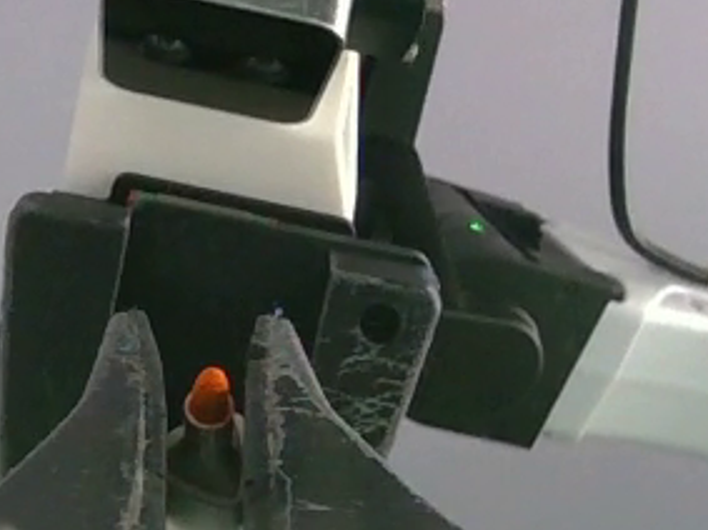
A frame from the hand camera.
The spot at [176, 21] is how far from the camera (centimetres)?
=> 18.5 cm
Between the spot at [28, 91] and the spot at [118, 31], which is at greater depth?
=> the spot at [28, 91]
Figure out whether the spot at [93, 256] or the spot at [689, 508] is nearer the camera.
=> the spot at [93, 256]
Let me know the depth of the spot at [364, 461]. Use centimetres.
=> 9.6 cm
